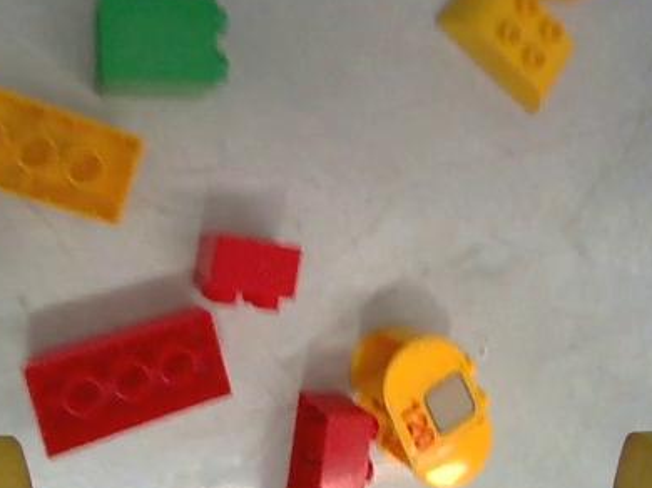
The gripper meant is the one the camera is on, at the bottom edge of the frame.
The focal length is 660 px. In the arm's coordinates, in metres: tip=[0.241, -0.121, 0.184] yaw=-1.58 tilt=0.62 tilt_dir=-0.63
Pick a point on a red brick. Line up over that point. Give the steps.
Red brick: pixel (328, 487)
Spot straight below the gripper: (156, 341)
Gap right in the picture ≈ 0.061 m
Gap up in the picture ≈ -0.055 m
Picture right, in the arm's axes = (cos(yaw), sin(yaw)) = (cos(-1.58), sin(-1.58)) = (-0.009, -1.000)
Picture up, in the arm's axes = (-sin(yaw), cos(yaw)) = (1.000, -0.009)
Move = gap right * picture right + gap up * picture up = 0.061 * (-0.009, -1.000) + (-0.055) * (1.000, -0.009) = (-0.056, -0.061) m
New position = tip + move = (0.241, -0.121) + (-0.056, -0.061) = (0.185, -0.182) m
Length of the move = sqrt((-0.056)^2 + (-0.061)^2) = 0.083 m
Lined up already (within 0.02 m)? 0.083 >= 0.02, so no
